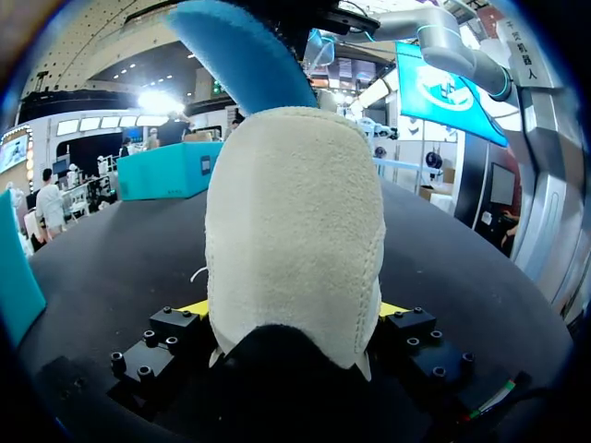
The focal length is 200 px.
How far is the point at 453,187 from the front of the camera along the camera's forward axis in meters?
1.418

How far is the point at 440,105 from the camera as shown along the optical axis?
2.972 feet

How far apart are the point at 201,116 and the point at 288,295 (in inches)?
268.77

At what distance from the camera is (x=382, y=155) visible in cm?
417.9

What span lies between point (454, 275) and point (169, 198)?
59.1cm

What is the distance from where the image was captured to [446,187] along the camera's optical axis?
5.315ft

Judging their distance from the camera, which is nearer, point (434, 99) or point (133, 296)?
point (133, 296)

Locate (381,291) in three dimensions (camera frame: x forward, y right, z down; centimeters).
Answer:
(15.5, 7.8, 5.8)

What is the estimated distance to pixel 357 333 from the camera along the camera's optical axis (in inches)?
2.20

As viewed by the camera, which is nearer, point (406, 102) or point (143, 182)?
point (143, 182)

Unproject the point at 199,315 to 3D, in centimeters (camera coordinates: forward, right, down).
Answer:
(7.5, -4.3, 4.0)

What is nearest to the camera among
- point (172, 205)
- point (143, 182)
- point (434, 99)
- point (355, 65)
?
point (172, 205)

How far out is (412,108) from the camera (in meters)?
1.009

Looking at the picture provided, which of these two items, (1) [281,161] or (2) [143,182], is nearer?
(1) [281,161]

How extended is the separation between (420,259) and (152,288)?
0.960 ft

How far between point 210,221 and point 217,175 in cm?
1.6

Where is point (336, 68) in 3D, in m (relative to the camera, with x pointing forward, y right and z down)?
(4.120, 1.216, -4.480)

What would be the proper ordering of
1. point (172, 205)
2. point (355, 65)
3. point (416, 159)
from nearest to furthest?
point (172, 205), point (416, 159), point (355, 65)

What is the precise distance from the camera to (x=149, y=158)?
1.283 ft

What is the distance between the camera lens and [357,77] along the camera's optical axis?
418.4 cm

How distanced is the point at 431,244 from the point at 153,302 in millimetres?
342

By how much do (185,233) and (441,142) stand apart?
383.6 centimetres

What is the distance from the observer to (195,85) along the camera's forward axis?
4426 mm
